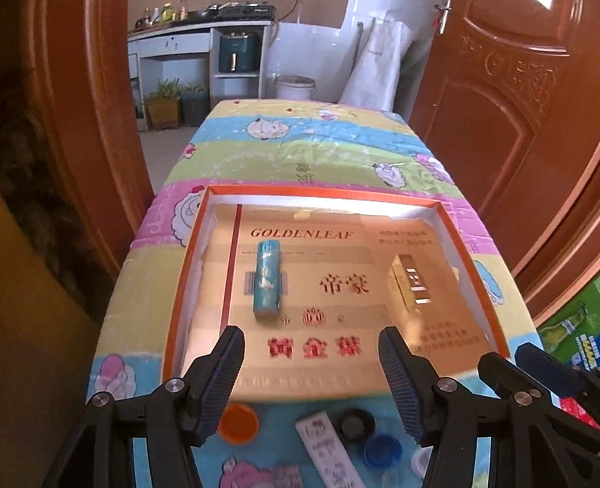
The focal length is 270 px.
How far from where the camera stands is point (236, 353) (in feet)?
0.336

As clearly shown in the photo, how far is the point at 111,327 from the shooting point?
0.666 ft

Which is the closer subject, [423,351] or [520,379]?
[520,379]

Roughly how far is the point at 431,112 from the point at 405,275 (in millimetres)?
962

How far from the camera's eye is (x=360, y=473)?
0.144 meters

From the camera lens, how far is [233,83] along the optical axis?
62.99 inches

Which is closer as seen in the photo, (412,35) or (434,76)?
(434,76)

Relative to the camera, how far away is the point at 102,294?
243 millimetres

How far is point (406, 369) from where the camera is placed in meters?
0.081

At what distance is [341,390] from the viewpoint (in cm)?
17.5

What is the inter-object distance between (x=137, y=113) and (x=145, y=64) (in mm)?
379

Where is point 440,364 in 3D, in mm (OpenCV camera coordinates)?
(121, 103, 195)

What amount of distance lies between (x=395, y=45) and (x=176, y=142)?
1417 mm

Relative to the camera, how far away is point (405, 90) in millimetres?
1309

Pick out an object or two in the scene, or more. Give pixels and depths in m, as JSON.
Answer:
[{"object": "orange plastic bottle cap", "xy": [240, 421], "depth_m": 0.161}, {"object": "shallow orange-rimmed cardboard tray", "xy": [212, 293], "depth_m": 0.240}, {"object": "blue bottle cap", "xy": [381, 450], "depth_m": 0.153}, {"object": "black bottle cap", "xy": [355, 423], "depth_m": 0.166}, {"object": "pastel cartoon-sheep cloth", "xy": [318, 153], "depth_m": 0.442}, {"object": "teal rectangular lighter", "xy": [266, 278], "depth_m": 0.242}]

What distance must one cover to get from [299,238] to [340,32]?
6.780 ft

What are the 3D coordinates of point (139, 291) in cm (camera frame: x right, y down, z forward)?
(-16.0, 4.5, 23.4)

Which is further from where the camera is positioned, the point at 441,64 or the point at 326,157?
the point at 441,64
